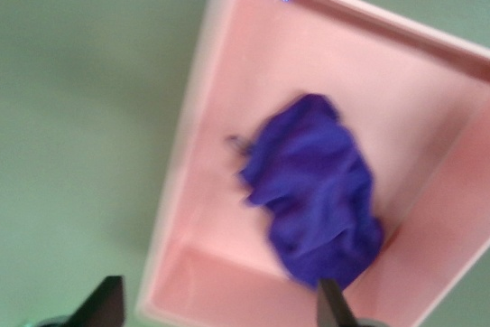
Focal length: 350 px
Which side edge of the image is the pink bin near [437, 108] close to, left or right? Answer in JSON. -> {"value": "right"}
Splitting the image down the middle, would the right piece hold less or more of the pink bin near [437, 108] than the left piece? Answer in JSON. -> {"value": "more"}
